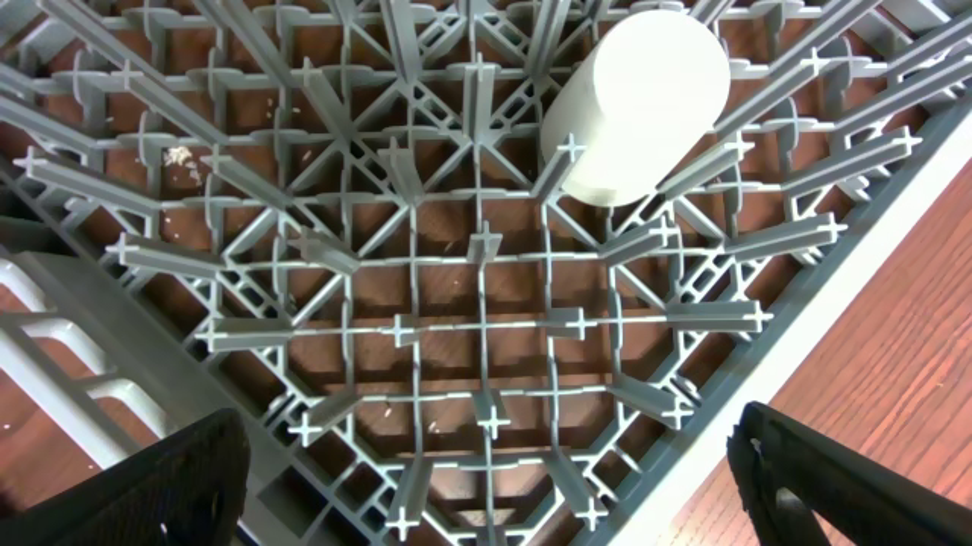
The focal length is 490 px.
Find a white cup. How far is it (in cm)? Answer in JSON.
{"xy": [638, 105], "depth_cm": 19.5}
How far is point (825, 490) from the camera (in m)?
0.070
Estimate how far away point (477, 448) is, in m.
0.286
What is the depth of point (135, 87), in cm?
21.0
